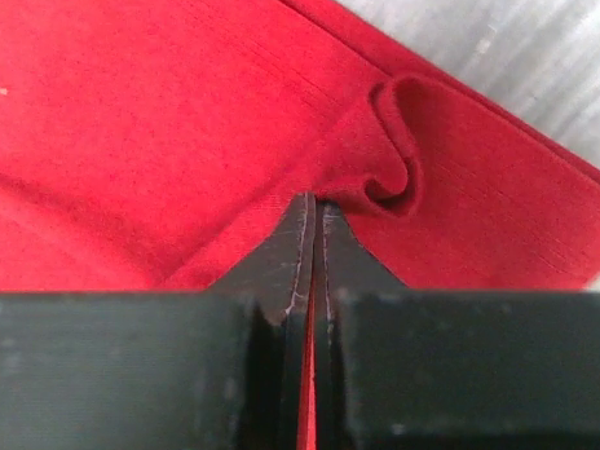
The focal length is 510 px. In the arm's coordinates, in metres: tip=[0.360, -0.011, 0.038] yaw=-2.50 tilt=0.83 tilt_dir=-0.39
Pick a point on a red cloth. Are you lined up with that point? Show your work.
Red cloth: at (131, 88)
Spot straight below the gripper: (346, 198)
Offset right in the picture ≈ -0.093 m
Offset up in the picture ≈ 0.032 m
Picture right, in the arm's axes = (cos(yaw), sin(yaw)) = (cos(-2.50), sin(-2.50)) = (-0.801, -0.598)
Picture up, in the arm's axes = (-sin(yaw), cos(yaw)) = (0.598, -0.801)
Move = offset right × picture right + offset up × picture up = -0.093 × (-0.801, -0.598) + 0.032 × (0.598, -0.801) = (0.094, 0.030) m
Goal = tip + move = (0.360, -0.011) + (0.094, 0.030) = (0.454, 0.019) m
Distance to move = √(0.094² + 0.030²) = 0.099 m
Lined up (within 0.02 m)? 0.099 ≥ 0.02, so no
